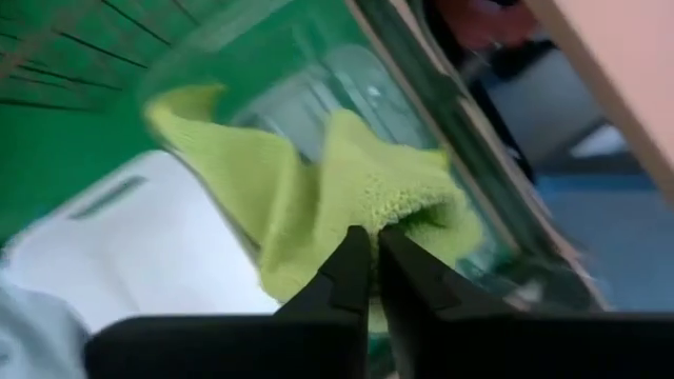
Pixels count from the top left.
sideways and up-down gripper shift to the cloth seen at (43, 335) = 26 centimeters to the left; 16 centimeters down
the cloth seen at (43, 335) ahead of fingertips along the gripper's axis = 13 centimeters
